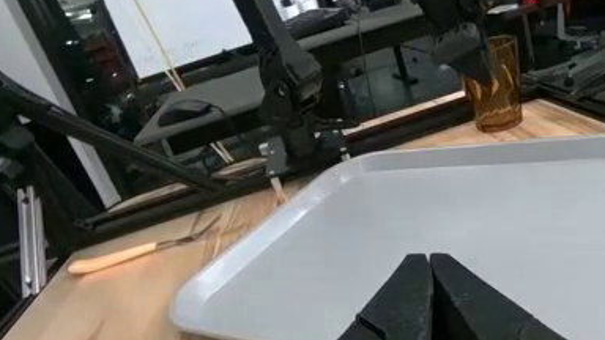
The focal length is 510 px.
Which is nearer to the camera, would you say: point column 177, row 3 or point column 367, row 326?
Options: point column 177, row 3 | point column 367, row 326
Answer:
point column 367, row 326
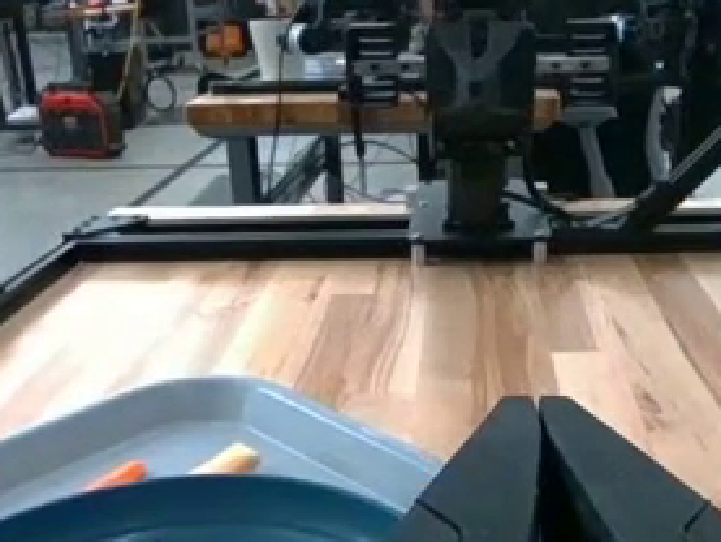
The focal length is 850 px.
Which is nearer to the camera, would you say: point column 441, row 201 or point column 272, row 514?
Options: point column 272, row 514 | point column 441, row 201
Answer:
point column 272, row 514
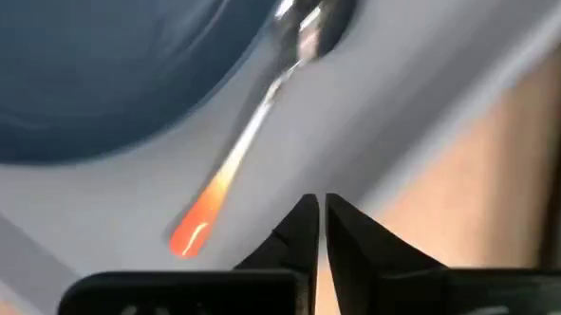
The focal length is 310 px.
Which is nearer to the camera, would you say: point column 481, row 208 or point column 268, row 244?
Options: point column 481, row 208 | point column 268, row 244
Answer:
point column 268, row 244
